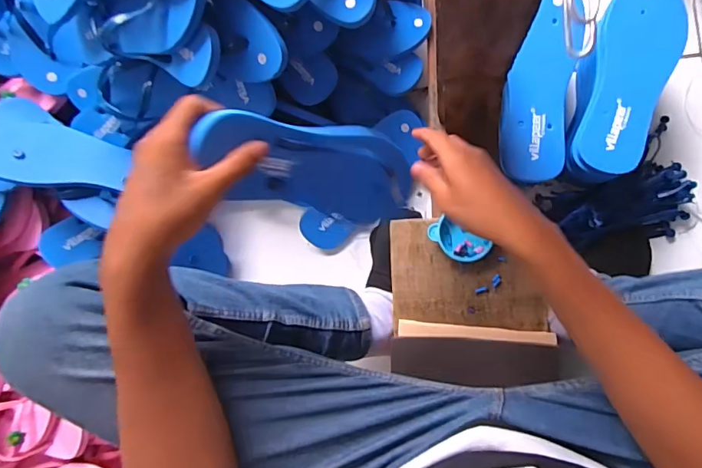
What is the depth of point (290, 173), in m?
0.42
